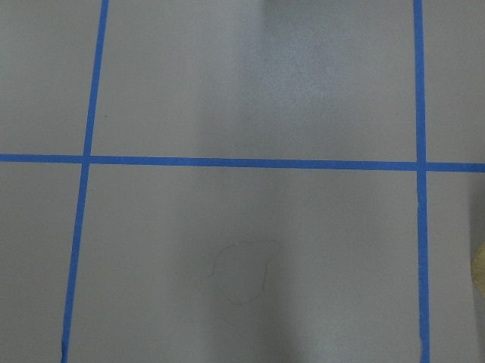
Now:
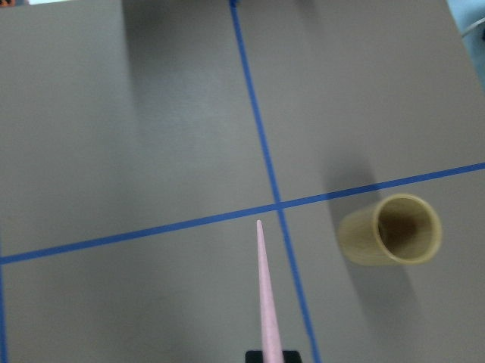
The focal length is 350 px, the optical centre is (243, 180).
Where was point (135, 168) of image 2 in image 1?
[247, 85]
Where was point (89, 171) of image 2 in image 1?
[195, 80]
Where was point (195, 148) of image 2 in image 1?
[326, 73]
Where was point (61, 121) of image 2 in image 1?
[176, 17]
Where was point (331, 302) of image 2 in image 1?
[467, 308]
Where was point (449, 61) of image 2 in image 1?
out of view
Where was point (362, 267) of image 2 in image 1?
out of view
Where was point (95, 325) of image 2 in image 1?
[171, 253]
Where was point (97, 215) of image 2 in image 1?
[195, 132]
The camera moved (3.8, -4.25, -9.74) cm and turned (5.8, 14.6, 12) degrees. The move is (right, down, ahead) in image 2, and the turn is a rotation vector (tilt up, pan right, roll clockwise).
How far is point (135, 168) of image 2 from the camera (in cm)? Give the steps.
Match in image 1: (247, 85)
Lens distortion: small
Without the rotation = (247, 85) rotated by (-5.8, -14.6, -12) degrees = (141, 130)
Disparity in y = 130 − 168 = -38 px
Pixels from centre = 130 − 180 = -50 px
Depth = (focal length × move down − pixels from centre × move ahead) ÷ disparity = (350 × (-4.25) − (-50) × (-9.74)) ÷ (-38) = (-1487.5 − 487) ÷ (-38) = -1974.5 ÷ (-38) = 52.0 cm
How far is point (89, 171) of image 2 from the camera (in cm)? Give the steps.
Match in image 1: (195, 80)
Lens distortion: small
Without the rotation = (195, 80) rotated by (-5.8, -14.6, -12) degrees = (84, 133)
Disparity in y = 133 − 171 = -38 px
Pixels from centre = 133 − 180 = -47 px
Depth = (focal length × move down − pixels from centre × move ahead) ÷ disparity = (350 × (-4.25) − (-47) × (-9.74)) ÷ (-38) = (-1487.5 − 457.78) ÷ (-38) = -1945.28 ÷ (-38) = 51.2 cm
